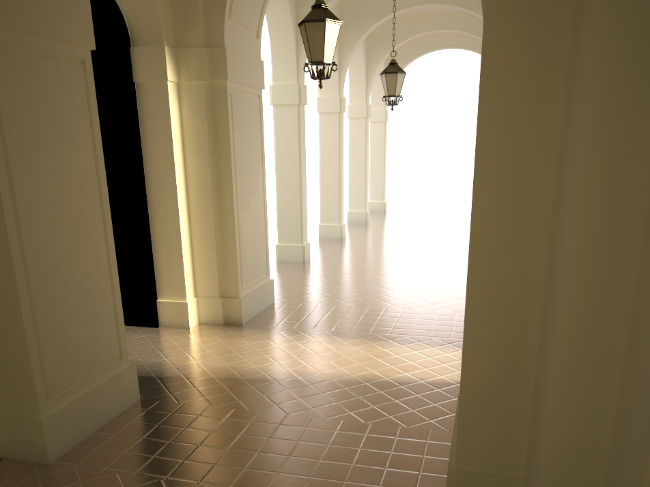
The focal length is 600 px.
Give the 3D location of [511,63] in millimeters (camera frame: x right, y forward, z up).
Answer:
(1093, 3734, 1038)

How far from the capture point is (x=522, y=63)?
12.2 feet

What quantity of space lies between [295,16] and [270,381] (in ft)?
30.7

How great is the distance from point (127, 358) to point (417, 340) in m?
4.10

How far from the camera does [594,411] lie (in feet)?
9.55

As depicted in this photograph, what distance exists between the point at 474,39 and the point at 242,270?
696 inches

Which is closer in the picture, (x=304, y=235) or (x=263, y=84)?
(x=263, y=84)

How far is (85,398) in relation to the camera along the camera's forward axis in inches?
222

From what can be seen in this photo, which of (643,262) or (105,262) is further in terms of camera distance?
(105,262)

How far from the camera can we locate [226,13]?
29.0 ft

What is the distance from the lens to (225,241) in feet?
30.6

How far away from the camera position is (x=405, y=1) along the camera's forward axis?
16.9 m

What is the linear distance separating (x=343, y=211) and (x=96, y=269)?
42.0 feet

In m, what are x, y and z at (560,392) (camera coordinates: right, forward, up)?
(1.19, 2.94, -0.75)

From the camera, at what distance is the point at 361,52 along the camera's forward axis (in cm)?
2061

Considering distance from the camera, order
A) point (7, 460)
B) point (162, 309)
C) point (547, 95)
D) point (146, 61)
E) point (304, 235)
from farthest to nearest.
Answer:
point (304, 235) > point (162, 309) > point (146, 61) > point (7, 460) > point (547, 95)

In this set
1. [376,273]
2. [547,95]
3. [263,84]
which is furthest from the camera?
[376,273]

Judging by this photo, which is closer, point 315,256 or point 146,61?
point 146,61

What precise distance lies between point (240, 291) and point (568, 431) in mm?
7002

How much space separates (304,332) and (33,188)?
4727 millimetres

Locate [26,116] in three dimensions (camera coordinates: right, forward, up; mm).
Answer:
(-2439, 5138, 1013)

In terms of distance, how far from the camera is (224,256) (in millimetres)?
9370

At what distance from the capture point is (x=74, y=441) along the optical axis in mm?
5461
